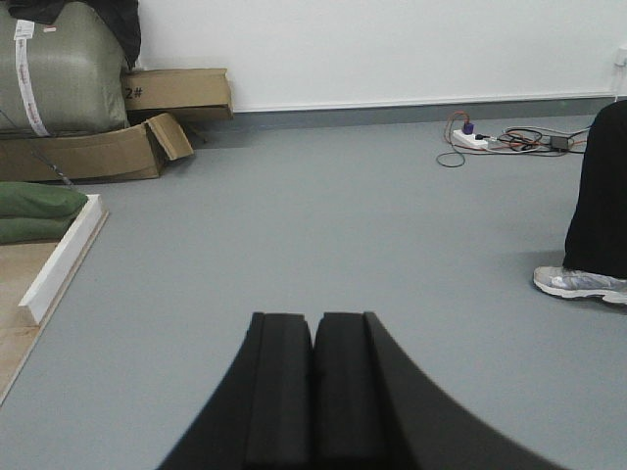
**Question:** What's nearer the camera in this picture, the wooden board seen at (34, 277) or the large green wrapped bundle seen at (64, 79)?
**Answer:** That's the wooden board.

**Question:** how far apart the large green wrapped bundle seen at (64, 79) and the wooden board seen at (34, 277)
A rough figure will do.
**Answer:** I'd say 86cm.

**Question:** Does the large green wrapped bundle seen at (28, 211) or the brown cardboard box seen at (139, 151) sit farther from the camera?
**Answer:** The brown cardboard box.

